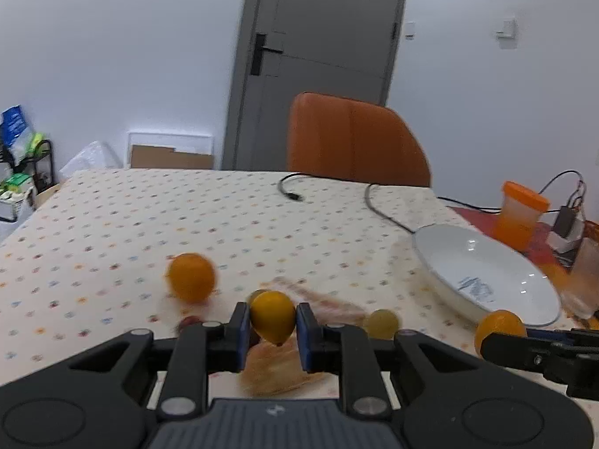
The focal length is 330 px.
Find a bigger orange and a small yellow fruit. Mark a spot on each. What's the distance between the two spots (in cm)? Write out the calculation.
Bigger orange: at (191, 273), depth ≈ 24.7 cm
Small yellow fruit: at (382, 323), depth ≈ 24.4 cm
Difference in the image plane ≈ 15.5 cm
Depth difference = 24.7 - 24.4 = 0.3 cm
Straight-line distance = sqrt(difference in the image plane^2 + depth difference^2) = sqrt(15.5^2 + 0.3^2) = 15.5 cm
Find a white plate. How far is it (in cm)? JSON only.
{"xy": [472, 271], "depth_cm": 36.5}
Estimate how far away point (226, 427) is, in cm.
5.3
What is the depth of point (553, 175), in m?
0.737
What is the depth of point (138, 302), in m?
0.247
